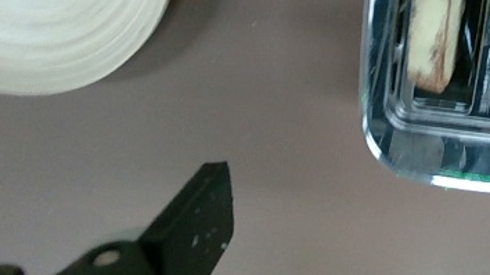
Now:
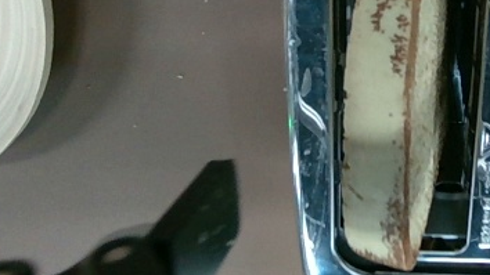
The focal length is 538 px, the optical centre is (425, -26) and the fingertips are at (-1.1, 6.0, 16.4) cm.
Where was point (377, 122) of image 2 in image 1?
out of view
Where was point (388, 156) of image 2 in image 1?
[438, 7]
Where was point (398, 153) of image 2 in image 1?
[444, 6]
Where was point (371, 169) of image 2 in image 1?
[429, 12]
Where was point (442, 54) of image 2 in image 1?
out of view
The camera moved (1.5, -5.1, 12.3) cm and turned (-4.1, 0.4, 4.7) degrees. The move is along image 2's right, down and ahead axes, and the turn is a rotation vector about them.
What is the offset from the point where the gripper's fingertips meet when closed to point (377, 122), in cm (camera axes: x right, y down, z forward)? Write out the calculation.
Same point in image 1: out of view, so can't triangulate
Depth ≈ 14.6 cm
Right of the camera = (x - centre x) · depth / focal length = (377 - 425) · 14.6 / 538 = -1.3 cm
Down from the camera = (y - centre y) · depth / focal length = (122 - (-26)) · 14.6 / 538 = 4.0 cm
From the fingertips = (right, down, depth) - fingertips = (-1.3, 4.0, 14.6) - (-1.1, 6.0, 16.4) = (-0.2, -2.0, -1.8) cm
Between the fingers? no
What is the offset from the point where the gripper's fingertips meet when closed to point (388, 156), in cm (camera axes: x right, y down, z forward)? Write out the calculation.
Same point in image 1: (438, 7)
Lens distortion: small
Corrected for the turn = (438, 7) rotated by (4.1, -0.4, -4.7) degrees = (435, -33)
Disparity in y = -33 - 156 = -189 px
Pixels from centre = -33 - (-26) = -7 px
Depth = (focal length · move down - pixels from centre · move ahead) / disparity = (538 · (-5.1) - (-7) · 12.3) / (-189) = (-2743.8 - (-86.1)) / (-189) = -2657.7 / (-189) = 14.1 cm
Right of the camera = (x - centre x) · depth / focal length = (388 - 425) · 14.1 / 538 = -1.0 cm
Down from the camera = (y - centre y) · depth / focal length = (156 - (-26)) · 14.1 / 538 = 4.8 cm
From the fingertips = (right, down, depth) - fingertips = (-1.0, 4.8, 14.1) - (-1.1, 6.0, 16.4) = (0.1, -1.2, -2.3) cm
Between the fingers? maybe
